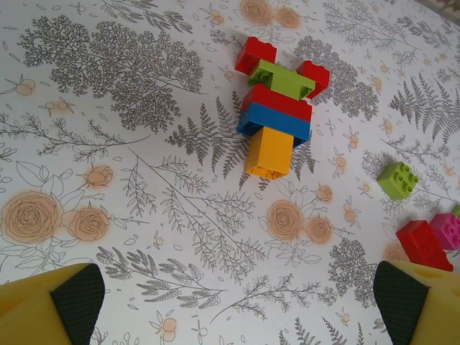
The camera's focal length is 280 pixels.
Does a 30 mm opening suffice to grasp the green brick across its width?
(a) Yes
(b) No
b

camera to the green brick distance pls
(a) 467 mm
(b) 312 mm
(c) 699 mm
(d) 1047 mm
b

